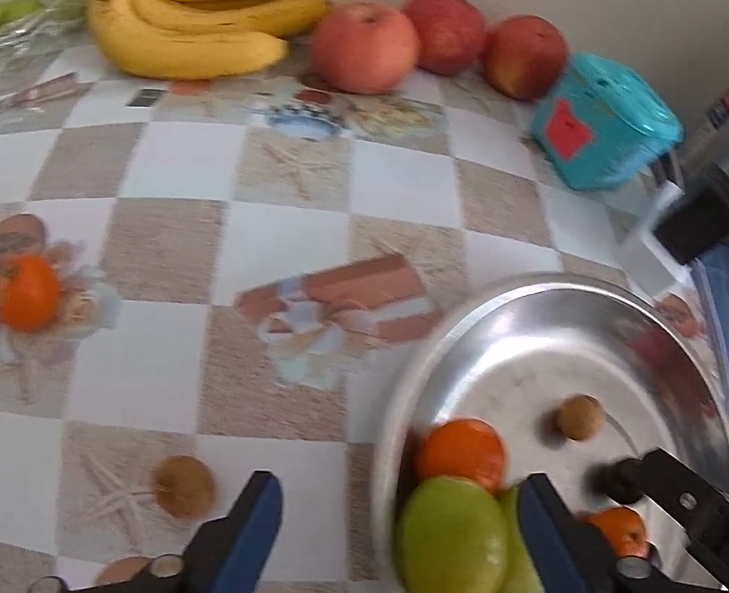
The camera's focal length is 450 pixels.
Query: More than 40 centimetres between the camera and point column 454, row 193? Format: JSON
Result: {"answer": false}
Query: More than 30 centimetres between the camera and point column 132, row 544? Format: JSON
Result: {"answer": false}
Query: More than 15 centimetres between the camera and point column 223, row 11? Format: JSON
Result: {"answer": true}
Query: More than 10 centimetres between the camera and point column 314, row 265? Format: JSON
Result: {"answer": true}
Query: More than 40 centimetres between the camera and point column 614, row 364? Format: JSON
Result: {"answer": false}
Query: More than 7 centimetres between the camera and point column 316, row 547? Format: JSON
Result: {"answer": true}
